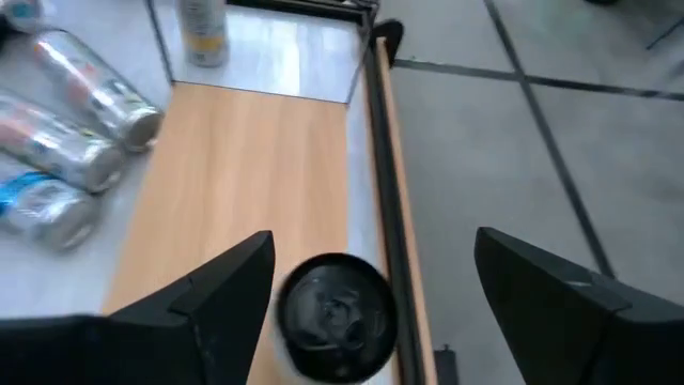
Is the strip of image to the left of the canned beverage seen at x=93, y=86 wider than the strip to its right?
Answer:
no
Which is safer from a crop that removes the top part of the photo, the can seen at x=56, y=144 or the canned beverage seen at x=93, y=86?
Answer:
the can
If the can seen at x=56, y=144 gets towed away from the middle of the image, which side goes first, left or right?
Answer:
left
